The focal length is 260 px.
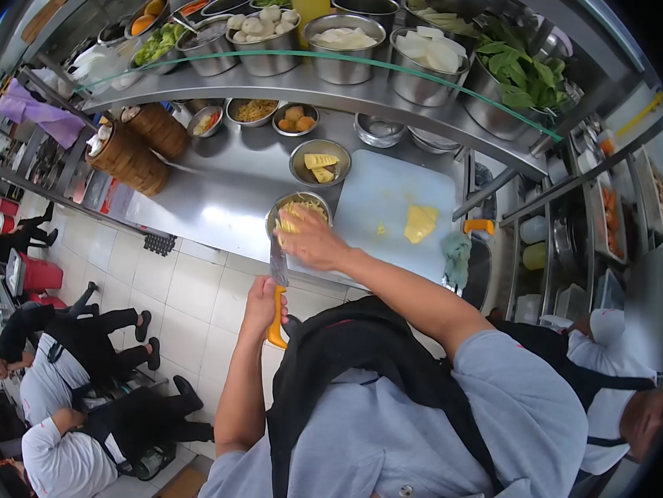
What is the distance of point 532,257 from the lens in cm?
110.9

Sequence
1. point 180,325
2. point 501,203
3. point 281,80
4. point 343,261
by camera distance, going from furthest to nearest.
point 501,203, point 180,325, point 343,261, point 281,80

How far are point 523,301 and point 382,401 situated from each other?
1.379 m

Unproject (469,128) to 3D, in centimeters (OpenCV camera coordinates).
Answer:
(24.6, -20.9, 36.3)

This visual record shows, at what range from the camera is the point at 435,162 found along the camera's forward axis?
32.15 inches

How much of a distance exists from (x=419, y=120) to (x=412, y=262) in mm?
394

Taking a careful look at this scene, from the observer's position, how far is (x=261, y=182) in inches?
29.81

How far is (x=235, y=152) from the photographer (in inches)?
31.25

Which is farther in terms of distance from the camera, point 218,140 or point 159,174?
point 218,140

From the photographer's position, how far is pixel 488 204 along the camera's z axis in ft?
3.722

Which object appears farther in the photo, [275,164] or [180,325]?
[180,325]

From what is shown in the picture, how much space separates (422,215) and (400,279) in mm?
309

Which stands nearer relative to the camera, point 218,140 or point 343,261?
point 343,261

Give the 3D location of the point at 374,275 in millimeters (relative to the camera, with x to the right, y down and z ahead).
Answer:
(83, 50, 488)

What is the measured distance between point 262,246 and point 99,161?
572 millimetres

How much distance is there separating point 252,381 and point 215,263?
1.263 meters

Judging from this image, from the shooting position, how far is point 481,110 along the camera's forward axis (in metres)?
0.320

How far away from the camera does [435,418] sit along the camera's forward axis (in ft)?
0.675

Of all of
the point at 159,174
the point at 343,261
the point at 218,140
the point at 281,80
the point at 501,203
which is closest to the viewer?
the point at 281,80

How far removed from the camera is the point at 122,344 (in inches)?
53.09

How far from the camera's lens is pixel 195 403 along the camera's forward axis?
1291 mm

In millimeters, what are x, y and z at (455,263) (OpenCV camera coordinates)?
(355, 38, 667)

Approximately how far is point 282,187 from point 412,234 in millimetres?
407
